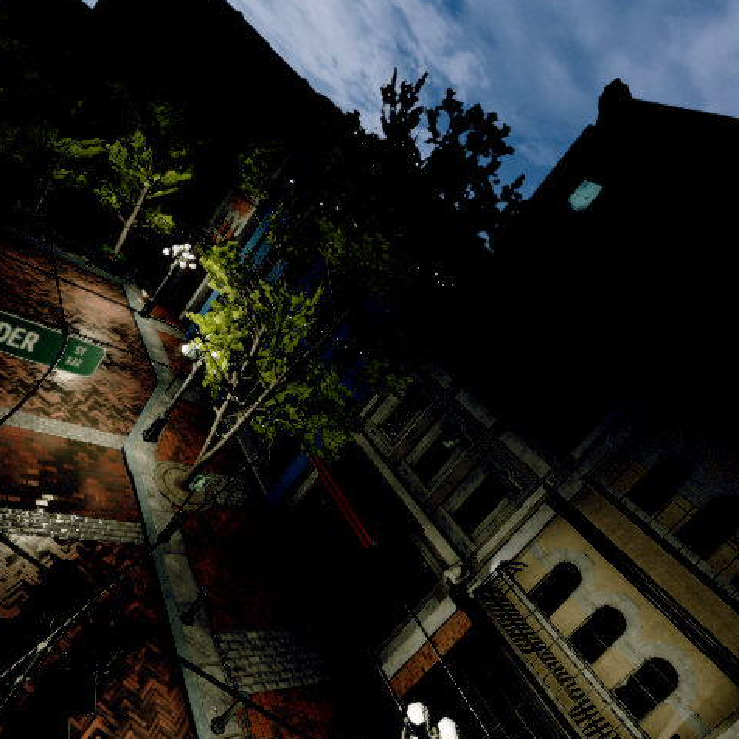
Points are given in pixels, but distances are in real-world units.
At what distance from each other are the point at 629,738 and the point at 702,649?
193cm

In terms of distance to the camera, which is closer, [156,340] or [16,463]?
[16,463]

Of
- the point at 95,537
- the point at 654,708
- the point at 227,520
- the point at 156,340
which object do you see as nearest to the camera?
the point at 654,708

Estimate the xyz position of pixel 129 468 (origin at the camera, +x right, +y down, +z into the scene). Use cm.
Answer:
(-604, 246, 1204)

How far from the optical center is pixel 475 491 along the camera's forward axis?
1169cm

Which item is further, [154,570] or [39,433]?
[39,433]

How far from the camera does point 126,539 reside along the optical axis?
10342 millimetres

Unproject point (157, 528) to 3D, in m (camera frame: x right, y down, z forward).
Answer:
(-4.87, 3.62, 11.03)

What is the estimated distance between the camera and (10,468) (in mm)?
9755

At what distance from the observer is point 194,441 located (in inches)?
596

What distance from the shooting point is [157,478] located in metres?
12.4

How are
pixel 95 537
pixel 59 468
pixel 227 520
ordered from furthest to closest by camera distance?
1. pixel 227 520
2. pixel 59 468
3. pixel 95 537

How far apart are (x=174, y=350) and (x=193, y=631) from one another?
12.7 metres

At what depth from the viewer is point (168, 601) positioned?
9.62 meters

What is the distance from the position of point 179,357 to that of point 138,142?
339 inches

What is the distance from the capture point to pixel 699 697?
27.6ft

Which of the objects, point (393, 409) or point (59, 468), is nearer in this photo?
point (59, 468)

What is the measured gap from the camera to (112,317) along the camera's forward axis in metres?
18.7

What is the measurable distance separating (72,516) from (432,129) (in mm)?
10567

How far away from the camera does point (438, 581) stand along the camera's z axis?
37.4 feet

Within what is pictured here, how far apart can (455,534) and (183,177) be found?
18598 mm

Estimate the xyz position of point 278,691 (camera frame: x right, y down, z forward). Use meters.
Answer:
(-1.83, 6.33, 9.76)

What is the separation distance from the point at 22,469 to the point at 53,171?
44.6 ft
